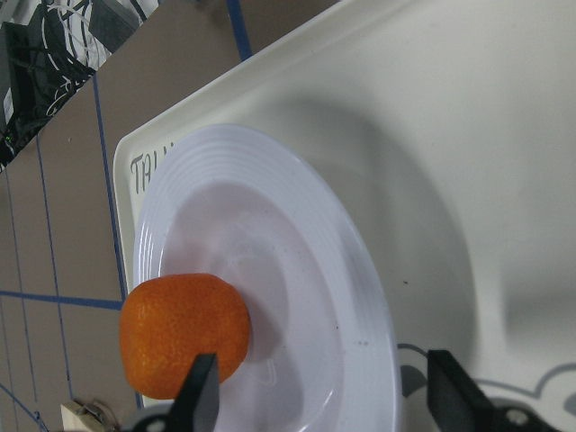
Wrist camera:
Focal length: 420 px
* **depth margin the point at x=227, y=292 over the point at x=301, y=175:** 6.4 cm
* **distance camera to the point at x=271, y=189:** 19.2 cm
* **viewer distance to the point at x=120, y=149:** 36.5 cm
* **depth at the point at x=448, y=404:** 13.0 cm
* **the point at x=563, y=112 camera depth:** 13.5 cm
